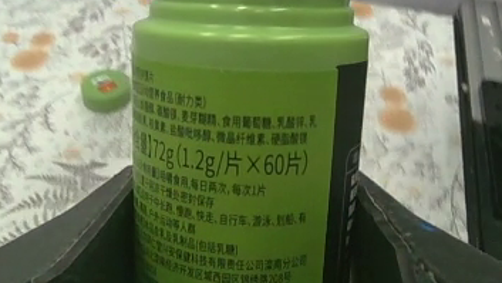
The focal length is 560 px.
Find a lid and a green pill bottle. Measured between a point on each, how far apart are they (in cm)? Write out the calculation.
Lid: at (104, 88), depth ~ 55.9 cm
Green pill bottle: at (252, 49), depth ~ 9.4 cm
Difference across the image ~ 14.6 cm
Depth difference = 55.9 - 9.4 = 46.5 cm
Distance = sqrt(difference across the image**2 + depth difference**2) = sqrt(14.6**2 + 46.5**2) = 48.7 cm
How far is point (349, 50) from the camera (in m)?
0.101
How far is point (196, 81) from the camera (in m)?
0.097
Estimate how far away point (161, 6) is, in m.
0.102
